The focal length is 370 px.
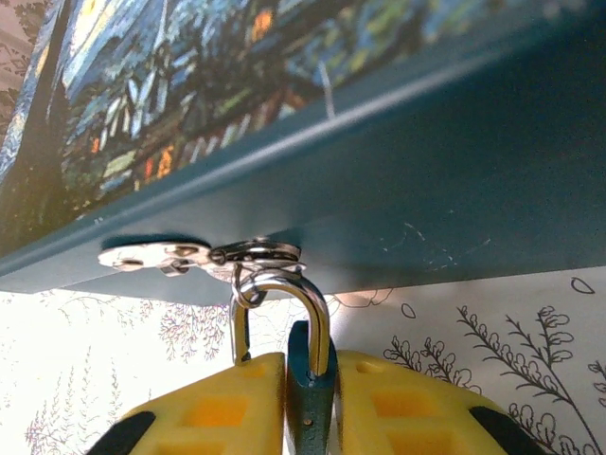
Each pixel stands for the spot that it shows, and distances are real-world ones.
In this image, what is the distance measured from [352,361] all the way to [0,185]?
10.3cm

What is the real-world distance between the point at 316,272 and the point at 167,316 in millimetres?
109

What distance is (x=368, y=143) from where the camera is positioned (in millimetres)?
31

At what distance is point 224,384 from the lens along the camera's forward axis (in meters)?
0.07

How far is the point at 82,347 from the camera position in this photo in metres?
0.21

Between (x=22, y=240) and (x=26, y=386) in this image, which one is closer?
(x=22, y=240)

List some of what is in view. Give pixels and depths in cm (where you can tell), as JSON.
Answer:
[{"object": "painted lid", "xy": [189, 85], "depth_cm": 4.3}, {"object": "silver shackle", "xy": [320, 308], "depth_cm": 7.2}, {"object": "box", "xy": [426, 181]}, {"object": "padlock", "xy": [308, 417], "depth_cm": 8.1}, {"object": "metal hasp", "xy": [156, 257], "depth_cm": 5.4}]

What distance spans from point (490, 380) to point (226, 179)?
7.5cm

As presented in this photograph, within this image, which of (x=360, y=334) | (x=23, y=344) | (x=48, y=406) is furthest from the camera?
(x=23, y=344)

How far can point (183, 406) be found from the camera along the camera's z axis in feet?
0.21

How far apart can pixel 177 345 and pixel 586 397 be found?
0.14 m

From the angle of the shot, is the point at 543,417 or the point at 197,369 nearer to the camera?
the point at 543,417

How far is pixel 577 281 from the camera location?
0.07 metres

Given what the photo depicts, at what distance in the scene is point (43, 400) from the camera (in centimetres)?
22.7

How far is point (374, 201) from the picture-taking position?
0.04 m

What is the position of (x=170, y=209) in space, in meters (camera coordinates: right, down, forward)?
(-0.015, -0.002, 0.042)

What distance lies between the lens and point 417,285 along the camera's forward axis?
0.10m

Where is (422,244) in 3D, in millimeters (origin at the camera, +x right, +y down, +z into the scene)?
(20, 3, 63)
